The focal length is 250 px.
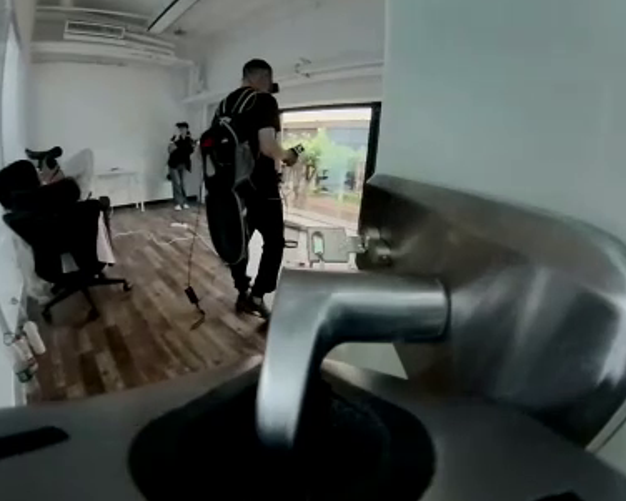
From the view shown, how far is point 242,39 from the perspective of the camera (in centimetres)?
326.4

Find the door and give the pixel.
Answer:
(585, 32)

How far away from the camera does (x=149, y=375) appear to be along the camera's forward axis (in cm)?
112.4

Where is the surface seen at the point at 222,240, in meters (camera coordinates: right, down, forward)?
(-0.558, -0.059, 1.482)

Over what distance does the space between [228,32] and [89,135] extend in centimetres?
310.6

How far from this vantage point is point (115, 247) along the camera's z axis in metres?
2.530

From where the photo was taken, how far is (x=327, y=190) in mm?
3649

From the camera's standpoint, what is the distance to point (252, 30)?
3.101 m

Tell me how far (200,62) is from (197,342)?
5300 millimetres

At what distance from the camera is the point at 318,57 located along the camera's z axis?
8.721 ft

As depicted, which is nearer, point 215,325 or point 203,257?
point 215,325

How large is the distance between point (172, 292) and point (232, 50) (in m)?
4.155

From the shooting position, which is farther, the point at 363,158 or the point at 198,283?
the point at 363,158

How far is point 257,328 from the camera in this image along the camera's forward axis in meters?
1.587

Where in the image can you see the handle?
(325,312)

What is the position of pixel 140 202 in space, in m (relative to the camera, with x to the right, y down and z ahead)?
(-3.321, -0.911, 4.144)

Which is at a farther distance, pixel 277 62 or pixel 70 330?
pixel 277 62

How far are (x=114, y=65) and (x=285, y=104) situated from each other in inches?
130.56

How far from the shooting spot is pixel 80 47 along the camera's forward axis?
2.243 metres
